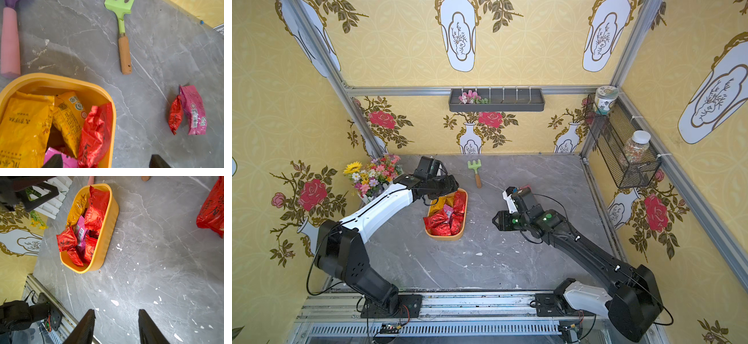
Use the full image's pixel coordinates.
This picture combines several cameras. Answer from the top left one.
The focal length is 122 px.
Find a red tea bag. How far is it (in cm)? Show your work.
Location: (175, 116)
Edges: (173, 132), (179, 95)
Span in pixels = sqrt((179 - 173)**2 + (132 - 95)**2) = 37 px
Physical span ~ 9.4 cm
Distance from the camera = focal length * physical span / span in pixels = 122 * 9.4 / 37 = 31.0 cm
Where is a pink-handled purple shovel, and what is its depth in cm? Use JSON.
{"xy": [9, 43], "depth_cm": 19.0}
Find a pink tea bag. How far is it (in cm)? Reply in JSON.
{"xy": [194, 108], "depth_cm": 34.4}
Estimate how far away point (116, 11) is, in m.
0.29
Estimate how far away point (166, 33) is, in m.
0.37
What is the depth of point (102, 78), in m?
0.27
